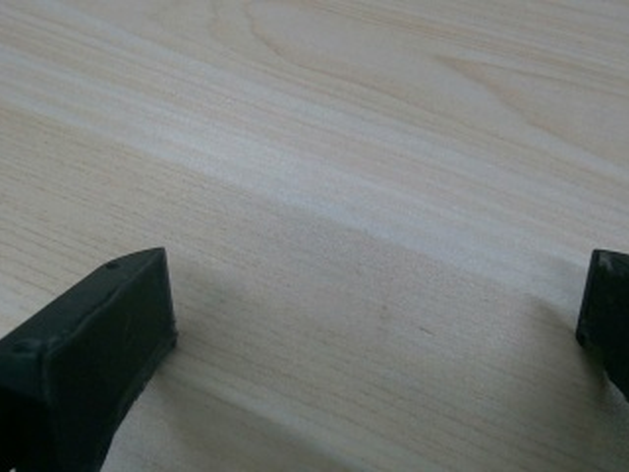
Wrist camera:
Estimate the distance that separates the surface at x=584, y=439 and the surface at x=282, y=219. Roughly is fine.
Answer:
8 cm
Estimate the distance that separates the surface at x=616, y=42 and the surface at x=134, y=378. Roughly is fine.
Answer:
17 cm
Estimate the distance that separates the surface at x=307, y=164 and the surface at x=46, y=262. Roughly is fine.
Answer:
7 cm
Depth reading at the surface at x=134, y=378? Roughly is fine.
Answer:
7 cm
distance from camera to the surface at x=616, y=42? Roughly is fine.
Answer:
14 cm
